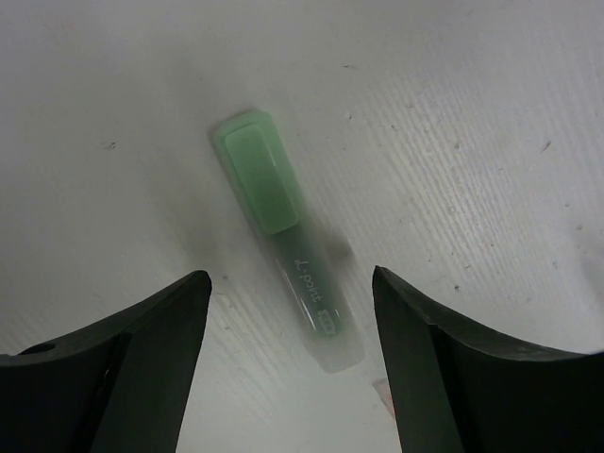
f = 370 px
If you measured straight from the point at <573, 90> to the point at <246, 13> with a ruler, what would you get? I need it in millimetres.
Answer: 137 millimeters
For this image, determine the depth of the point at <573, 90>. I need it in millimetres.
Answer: 154 millimeters
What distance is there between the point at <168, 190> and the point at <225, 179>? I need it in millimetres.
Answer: 24 millimeters
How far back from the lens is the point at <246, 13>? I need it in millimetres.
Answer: 138 millimeters
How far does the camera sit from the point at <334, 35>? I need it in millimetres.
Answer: 142 millimeters
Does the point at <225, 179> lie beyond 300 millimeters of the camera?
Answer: No
